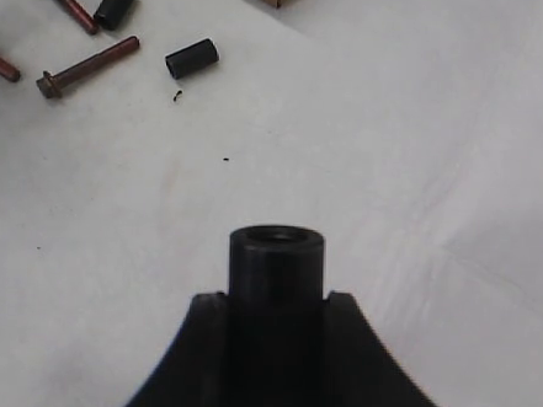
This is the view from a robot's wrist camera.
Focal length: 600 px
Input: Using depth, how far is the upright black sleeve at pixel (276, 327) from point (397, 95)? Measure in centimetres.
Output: 34.2 cm
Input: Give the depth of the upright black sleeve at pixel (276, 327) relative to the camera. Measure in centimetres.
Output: 10.7 cm
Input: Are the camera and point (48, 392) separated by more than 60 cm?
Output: no
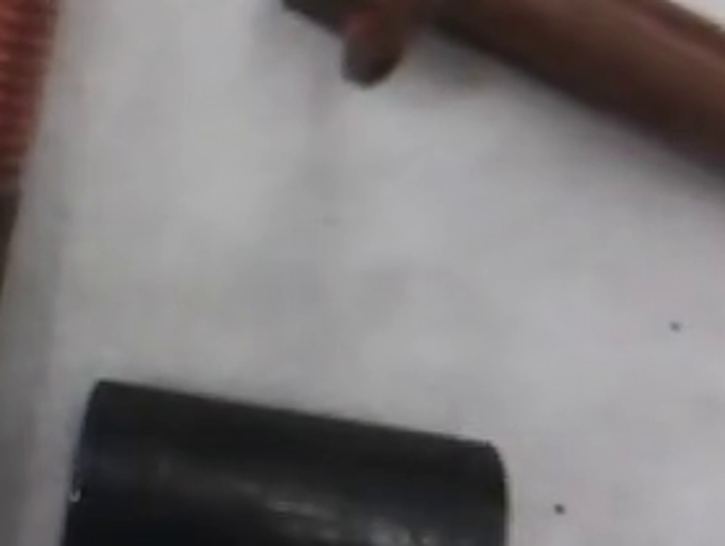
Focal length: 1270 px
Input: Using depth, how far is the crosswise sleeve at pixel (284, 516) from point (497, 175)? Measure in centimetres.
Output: 3.1 cm
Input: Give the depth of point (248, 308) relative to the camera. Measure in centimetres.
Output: 10.2 cm
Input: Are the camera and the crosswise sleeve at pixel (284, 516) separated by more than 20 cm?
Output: no
